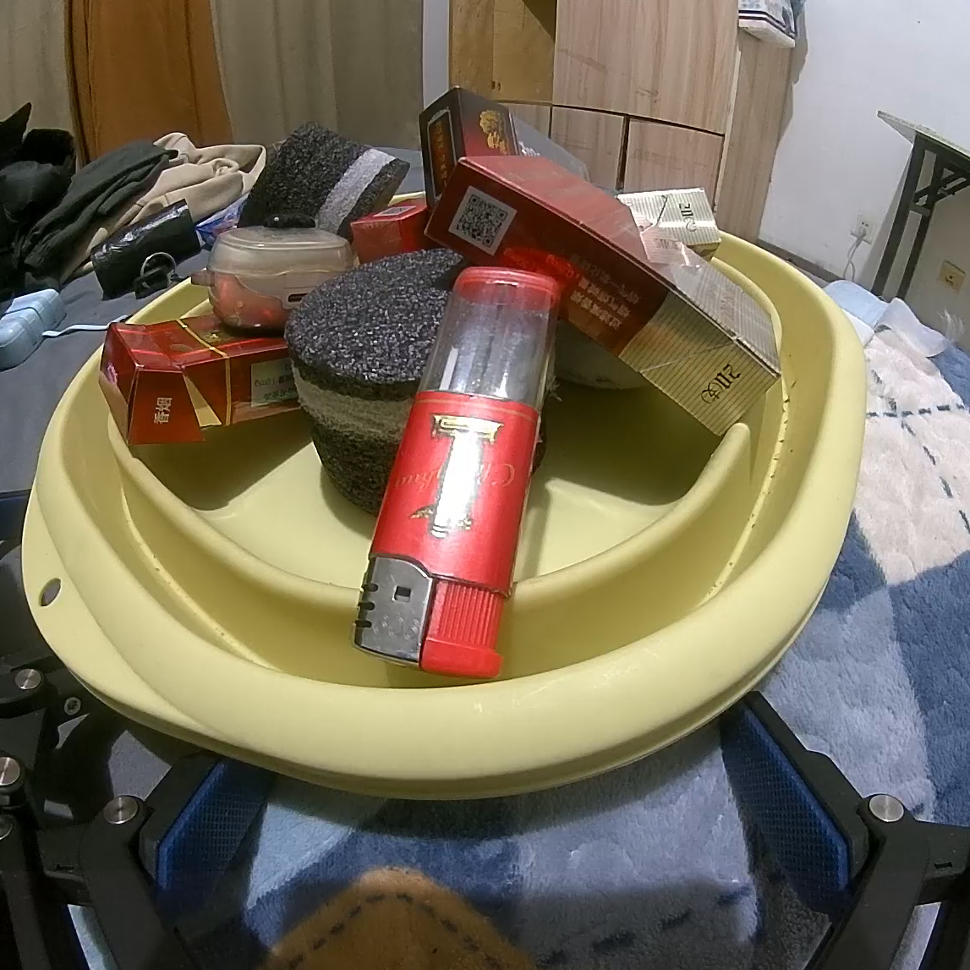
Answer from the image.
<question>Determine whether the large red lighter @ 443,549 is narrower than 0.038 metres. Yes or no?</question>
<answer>Yes.</answer>
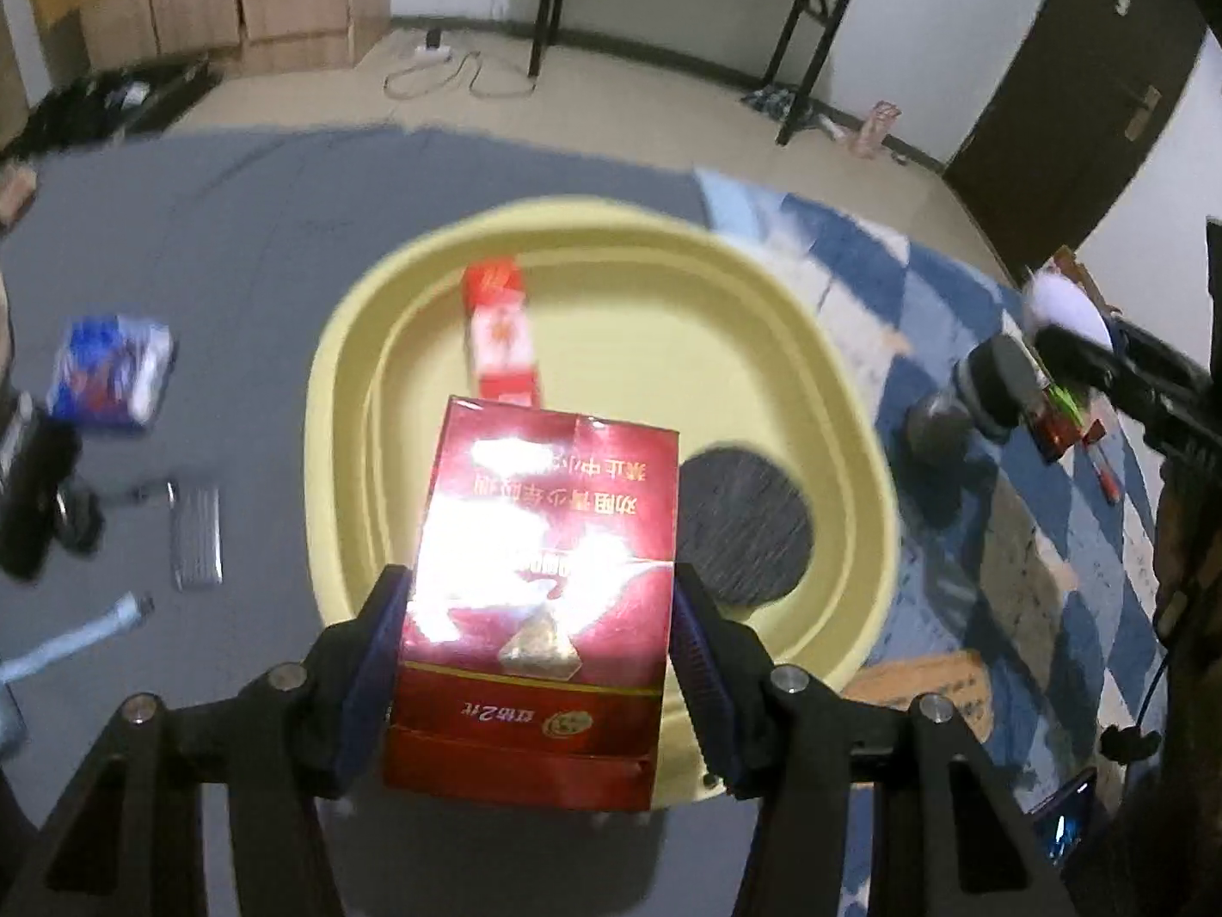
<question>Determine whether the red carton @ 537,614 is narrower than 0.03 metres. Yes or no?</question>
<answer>No.</answer>
